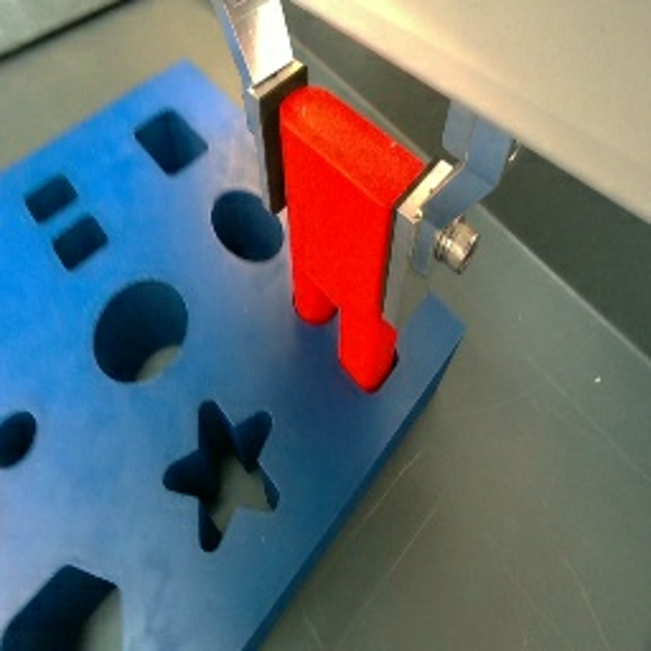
From the lens, the spot at pixel (x=372, y=331) is about 5.5 inches away.
The spot at pixel (x=372, y=331) lies at a distance from the spot at pixel (x=179, y=308) of about 4.0 inches.
Seen from the camera, the spot at pixel (x=303, y=237) lies at a depth of 5.6 inches.
The distance between the camera and the spot at pixel (x=179, y=308) comes out to 7.6 inches.
The depth at the spot at pixel (x=405, y=370) is 6.8 inches.
The camera sees the spot at pixel (x=136, y=461) at a depth of 5.9 inches.
